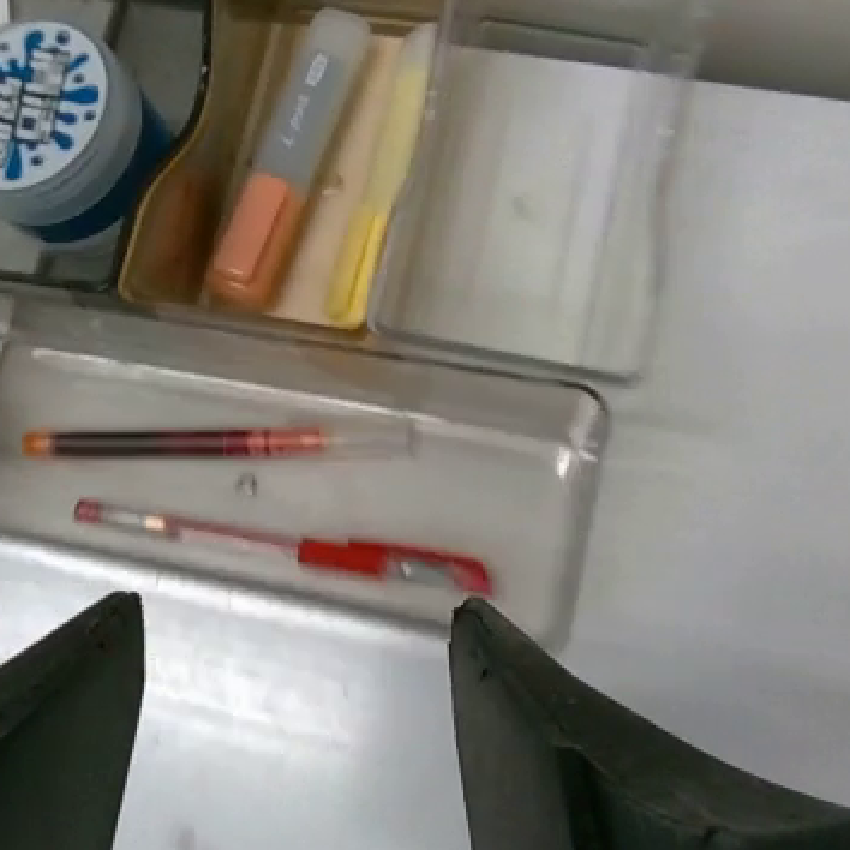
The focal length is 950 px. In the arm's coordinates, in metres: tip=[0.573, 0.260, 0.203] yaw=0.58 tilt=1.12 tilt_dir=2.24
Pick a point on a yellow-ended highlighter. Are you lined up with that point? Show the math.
Yellow-ended highlighter: pixel (409, 94)
Where the gripper would land if lowered vertically: (404, 676)
Error right in the picture ≈ 0.005 m
Error up in the picture ≈ 0.216 m
Picture right, in the arm's axes = (cos(yaw), sin(yaw)) = (cos(0.58), sin(0.58)) = (0.836, 0.548)
Picture up, in the arm's axes = (-sin(yaw), cos(yaw)) = (-0.548, 0.836)
Move = error right * picture right + error up * picture up = 0.005 * (0.836, 0.548) + 0.216 * (-0.548, 0.836) = (-0.114, 0.183) m
Goal = tip + move = (0.573, 0.260) + (-0.114, 0.183) = (0.459, 0.443) m
Distance to move = sqrt((-0.114)^2 + 0.183^2) = 0.216 m
Lined up (within 0.02 m)? 0.216 >= 0.02, so no
